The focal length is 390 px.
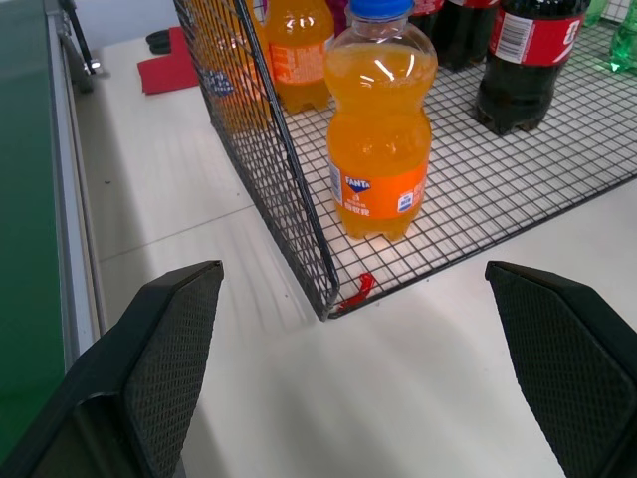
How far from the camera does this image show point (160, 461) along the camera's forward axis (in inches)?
2.55

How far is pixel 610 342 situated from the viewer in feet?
0.208

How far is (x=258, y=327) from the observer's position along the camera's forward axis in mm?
241

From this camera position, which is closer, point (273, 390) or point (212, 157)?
point (273, 390)

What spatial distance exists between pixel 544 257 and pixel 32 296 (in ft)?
0.952

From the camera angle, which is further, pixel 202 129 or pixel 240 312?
pixel 202 129

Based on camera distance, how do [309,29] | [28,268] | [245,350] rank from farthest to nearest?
[309,29] → [245,350] → [28,268]

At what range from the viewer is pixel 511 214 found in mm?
284

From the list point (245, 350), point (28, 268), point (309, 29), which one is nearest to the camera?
point (28, 268)

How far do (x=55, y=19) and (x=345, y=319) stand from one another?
1.492 ft

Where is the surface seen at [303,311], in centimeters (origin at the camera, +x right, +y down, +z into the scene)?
(-1.0, 4.4, 24.5)

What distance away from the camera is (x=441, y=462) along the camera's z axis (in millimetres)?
185

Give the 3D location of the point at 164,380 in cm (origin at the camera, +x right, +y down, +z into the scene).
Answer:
(-2.6, 2.4, 6.7)

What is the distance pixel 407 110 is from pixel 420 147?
2.7 cm

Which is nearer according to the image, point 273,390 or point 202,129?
point 273,390

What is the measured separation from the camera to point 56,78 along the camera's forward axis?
1.097 ft

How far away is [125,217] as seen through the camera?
0.314m

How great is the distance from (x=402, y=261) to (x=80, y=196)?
204 mm

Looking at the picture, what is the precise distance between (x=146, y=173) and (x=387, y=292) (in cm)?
23.9

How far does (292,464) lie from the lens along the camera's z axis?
0.190m

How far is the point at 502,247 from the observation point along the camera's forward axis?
265 mm

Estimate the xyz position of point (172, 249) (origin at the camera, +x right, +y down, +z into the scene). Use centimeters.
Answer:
(-10.7, 0.7, 28.9)

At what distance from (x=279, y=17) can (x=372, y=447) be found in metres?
0.318
